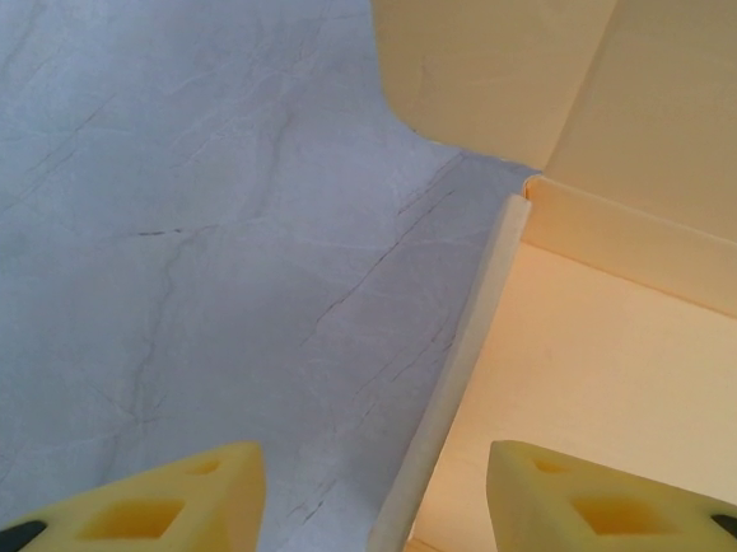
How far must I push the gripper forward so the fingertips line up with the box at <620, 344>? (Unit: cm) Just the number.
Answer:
6.0
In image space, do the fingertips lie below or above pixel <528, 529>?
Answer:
above
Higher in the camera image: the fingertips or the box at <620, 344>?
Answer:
the box at <620, 344>
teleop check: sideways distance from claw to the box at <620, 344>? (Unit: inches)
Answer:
3.0 right
